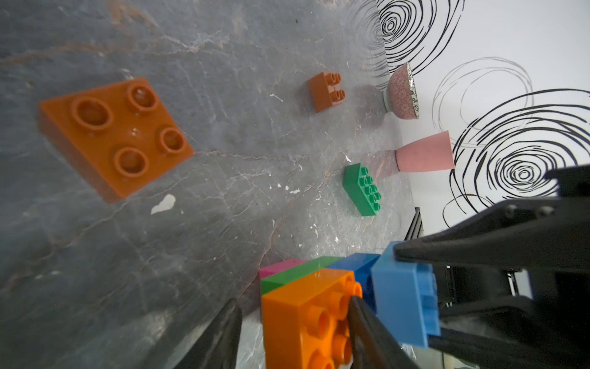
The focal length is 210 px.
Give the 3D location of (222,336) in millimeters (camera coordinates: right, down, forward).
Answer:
(-24, 48, 70)

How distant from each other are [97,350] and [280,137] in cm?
14.3

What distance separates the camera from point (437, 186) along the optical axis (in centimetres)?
60.2

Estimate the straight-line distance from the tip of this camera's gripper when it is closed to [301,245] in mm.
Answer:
74

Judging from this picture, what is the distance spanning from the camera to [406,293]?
93 mm

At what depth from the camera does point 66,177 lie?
7.2 centimetres

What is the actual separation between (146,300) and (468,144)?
0.716 metres

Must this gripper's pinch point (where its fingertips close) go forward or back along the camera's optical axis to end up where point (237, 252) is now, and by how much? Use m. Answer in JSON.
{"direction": "forward", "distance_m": 0.025}

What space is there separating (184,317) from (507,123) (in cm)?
72.5

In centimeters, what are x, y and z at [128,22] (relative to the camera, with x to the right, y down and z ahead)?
(-7.4, -7.0, 9.3)

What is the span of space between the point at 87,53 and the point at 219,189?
7.4 cm

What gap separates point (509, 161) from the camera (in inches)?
19.98

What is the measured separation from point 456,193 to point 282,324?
2.262 ft

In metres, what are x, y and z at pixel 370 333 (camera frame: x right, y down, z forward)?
(0.026, 0.046, 0.069)

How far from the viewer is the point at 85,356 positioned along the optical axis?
2.72 inches

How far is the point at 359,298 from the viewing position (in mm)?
88

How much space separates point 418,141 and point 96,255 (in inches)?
21.38

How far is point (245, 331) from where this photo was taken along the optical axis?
0.387 ft

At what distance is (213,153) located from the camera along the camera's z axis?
11.7 cm

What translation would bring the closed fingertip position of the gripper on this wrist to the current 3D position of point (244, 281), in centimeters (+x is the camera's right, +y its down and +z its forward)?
(-2.9, 0.2, 2.6)

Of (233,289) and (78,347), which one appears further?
(233,289)

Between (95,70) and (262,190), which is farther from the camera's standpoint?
(262,190)

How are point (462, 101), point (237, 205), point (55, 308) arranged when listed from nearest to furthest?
1. point (55, 308)
2. point (237, 205)
3. point (462, 101)

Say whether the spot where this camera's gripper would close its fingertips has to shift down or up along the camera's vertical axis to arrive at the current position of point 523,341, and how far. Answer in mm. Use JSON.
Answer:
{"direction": "down", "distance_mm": 25}

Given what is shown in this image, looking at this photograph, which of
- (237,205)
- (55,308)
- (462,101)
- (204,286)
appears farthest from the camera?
(462,101)

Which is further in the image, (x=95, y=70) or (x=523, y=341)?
(x=523, y=341)

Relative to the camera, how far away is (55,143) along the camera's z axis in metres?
0.069
